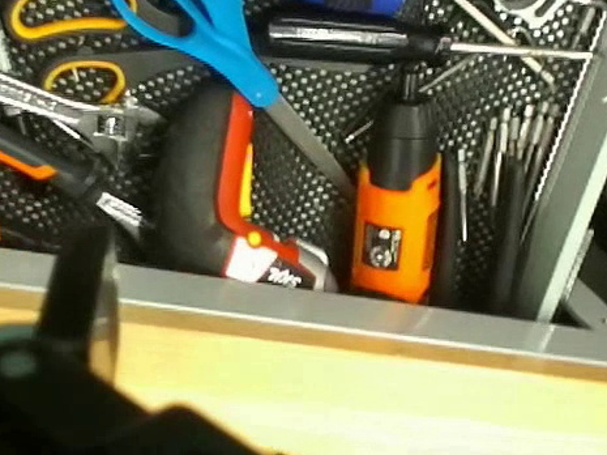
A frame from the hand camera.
Which way does the orange drill travel if it's shoved inward, toward the photo's middle, right or left?
=> Left.
For a narrow frame that holds only half the photo, right or left, which half should go in so the orange drill is excluded?
=> Left.
